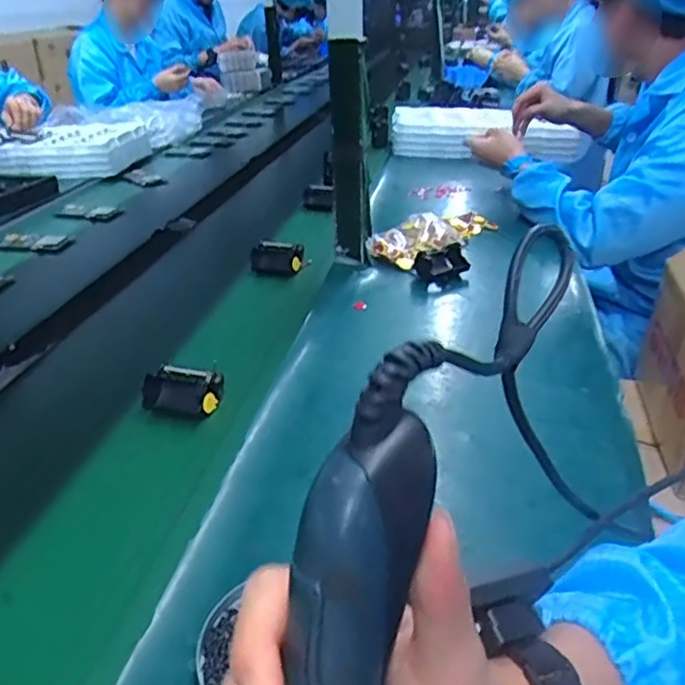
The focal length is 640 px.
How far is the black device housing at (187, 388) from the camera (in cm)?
66.0
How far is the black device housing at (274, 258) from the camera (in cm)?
99.0
